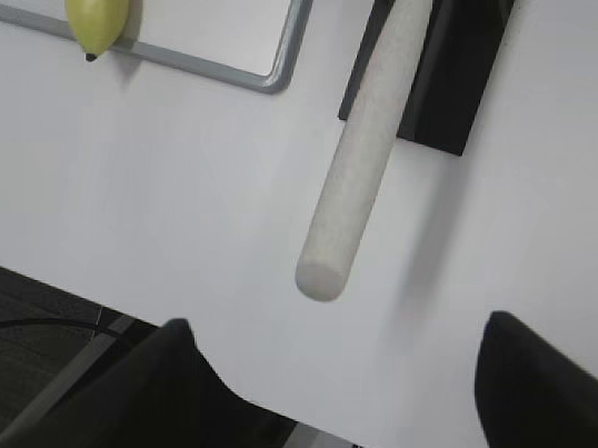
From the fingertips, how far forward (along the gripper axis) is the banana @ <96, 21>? 9.6 inches.
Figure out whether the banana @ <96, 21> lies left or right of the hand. Left.
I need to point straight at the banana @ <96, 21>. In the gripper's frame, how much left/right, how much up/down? Left 5.3 inches, up 2.4 inches.
